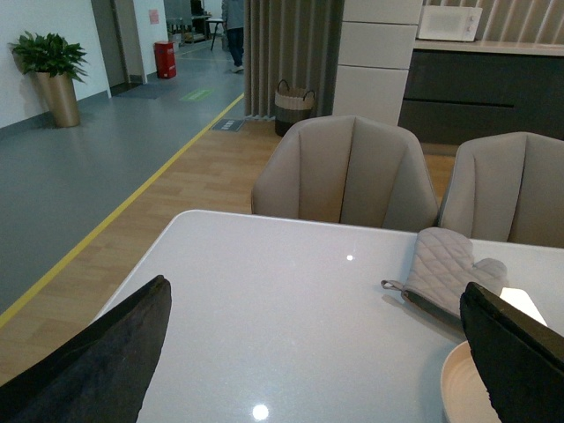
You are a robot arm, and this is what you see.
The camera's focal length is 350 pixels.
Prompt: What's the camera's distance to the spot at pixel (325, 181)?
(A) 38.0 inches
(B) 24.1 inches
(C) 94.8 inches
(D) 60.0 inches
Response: (A)

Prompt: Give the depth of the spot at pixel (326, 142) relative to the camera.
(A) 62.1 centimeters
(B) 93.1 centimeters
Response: (B)

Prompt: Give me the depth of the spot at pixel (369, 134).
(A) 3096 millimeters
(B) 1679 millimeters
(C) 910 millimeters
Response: (C)

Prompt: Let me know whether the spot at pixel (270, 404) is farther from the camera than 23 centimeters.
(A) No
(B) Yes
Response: (B)

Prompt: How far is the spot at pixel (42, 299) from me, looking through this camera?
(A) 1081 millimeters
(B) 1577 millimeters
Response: (B)

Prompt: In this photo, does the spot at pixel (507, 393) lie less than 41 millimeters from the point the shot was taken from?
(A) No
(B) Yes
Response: (A)

